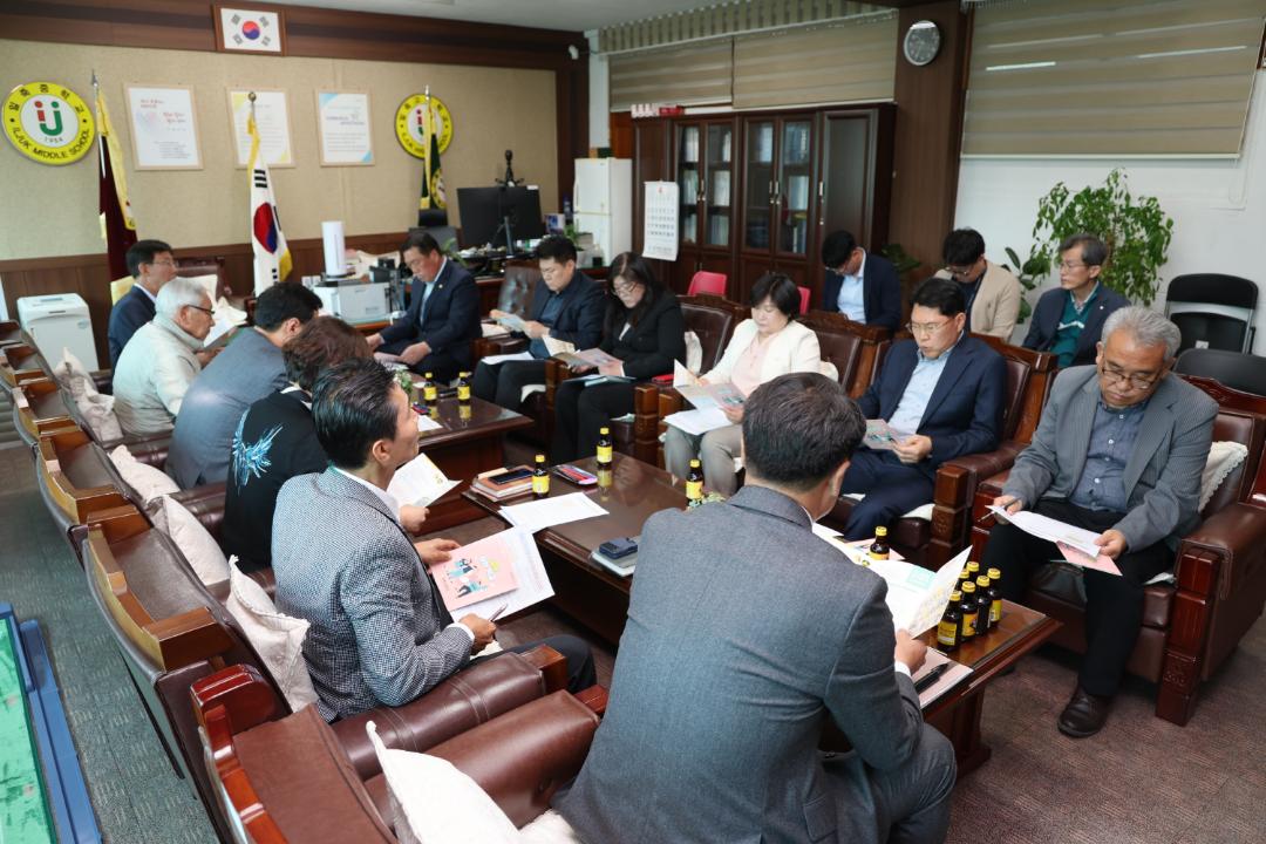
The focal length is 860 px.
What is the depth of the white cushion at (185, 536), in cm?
204.7
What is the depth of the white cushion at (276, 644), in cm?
150.9
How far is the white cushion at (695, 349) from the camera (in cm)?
444.3
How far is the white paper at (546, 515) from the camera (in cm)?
274.6
